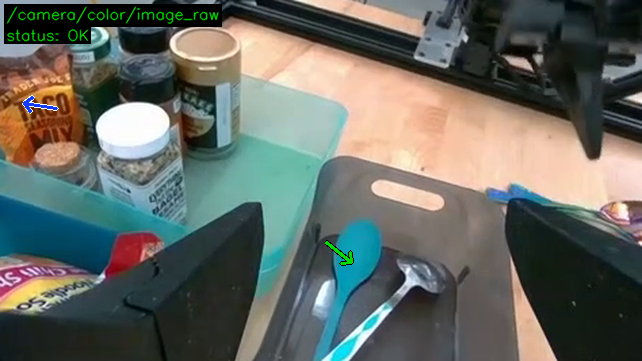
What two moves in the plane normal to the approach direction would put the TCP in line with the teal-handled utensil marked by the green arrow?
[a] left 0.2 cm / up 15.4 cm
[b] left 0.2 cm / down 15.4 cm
b

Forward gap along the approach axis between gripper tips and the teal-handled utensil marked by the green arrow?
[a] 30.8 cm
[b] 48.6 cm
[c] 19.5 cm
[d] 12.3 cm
c

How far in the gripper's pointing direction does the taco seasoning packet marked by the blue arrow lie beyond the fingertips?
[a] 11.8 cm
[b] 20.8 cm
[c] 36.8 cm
b

